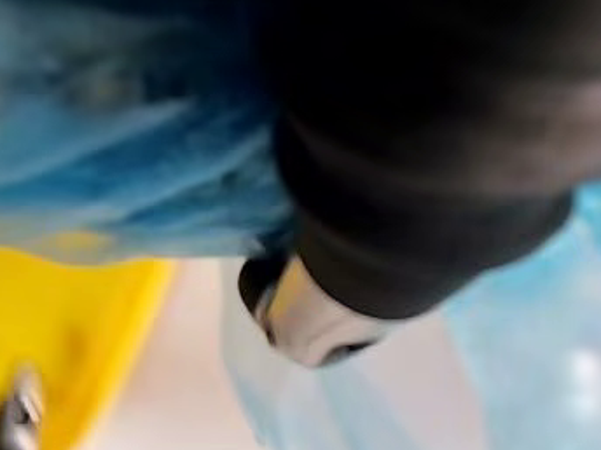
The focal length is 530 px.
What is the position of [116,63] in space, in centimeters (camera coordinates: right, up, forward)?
(-2.6, 2.3, 7.6)

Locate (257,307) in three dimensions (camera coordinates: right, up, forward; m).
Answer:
(-0.009, -0.016, 0.104)

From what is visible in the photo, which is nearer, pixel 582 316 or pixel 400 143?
pixel 400 143

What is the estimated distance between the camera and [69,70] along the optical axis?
7.4 cm

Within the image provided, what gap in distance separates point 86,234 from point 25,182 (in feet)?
0.05

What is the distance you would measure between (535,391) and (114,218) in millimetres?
286

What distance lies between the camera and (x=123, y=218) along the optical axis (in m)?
0.09

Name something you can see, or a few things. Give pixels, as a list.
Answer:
- blue film [558,449]

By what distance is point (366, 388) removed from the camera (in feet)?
1.05

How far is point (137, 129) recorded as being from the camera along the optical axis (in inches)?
3.16

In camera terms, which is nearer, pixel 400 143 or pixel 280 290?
pixel 400 143

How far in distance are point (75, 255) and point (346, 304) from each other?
0.170 feet

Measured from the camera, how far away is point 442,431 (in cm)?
32.0

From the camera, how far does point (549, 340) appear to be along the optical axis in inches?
11.84

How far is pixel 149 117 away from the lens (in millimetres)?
80

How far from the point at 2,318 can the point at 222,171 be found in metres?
0.29

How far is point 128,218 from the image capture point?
8.9 centimetres

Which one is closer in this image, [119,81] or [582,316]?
[119,81]
